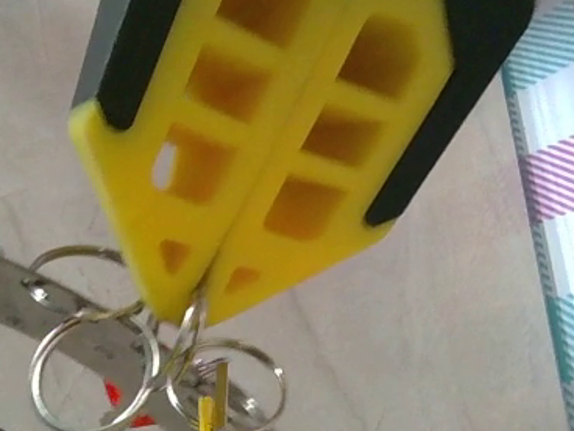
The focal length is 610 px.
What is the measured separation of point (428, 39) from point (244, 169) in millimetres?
31

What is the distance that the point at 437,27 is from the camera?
0.294ft

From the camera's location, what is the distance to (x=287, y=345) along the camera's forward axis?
1.345ft

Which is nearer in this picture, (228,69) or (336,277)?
(228,69)

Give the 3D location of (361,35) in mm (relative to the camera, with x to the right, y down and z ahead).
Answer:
(10, -26, 91)

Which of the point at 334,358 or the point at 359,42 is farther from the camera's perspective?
the point at 334,358

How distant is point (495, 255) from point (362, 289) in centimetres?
20.1

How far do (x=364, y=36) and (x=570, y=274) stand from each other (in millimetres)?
658

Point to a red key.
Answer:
(116, 394)

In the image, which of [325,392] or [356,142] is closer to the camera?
[356,142]

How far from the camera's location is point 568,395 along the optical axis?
2.103ft

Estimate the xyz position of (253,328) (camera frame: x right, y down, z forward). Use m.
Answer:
(-0.022, 0.073, 0.396)

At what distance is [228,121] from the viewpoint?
8.5cm

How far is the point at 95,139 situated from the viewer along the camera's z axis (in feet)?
0.262

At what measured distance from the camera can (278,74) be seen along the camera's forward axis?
8.4cm

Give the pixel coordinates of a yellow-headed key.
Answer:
(211, 423)

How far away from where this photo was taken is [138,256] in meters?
0.090

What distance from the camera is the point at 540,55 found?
0.790m

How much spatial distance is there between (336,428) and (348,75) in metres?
0.355
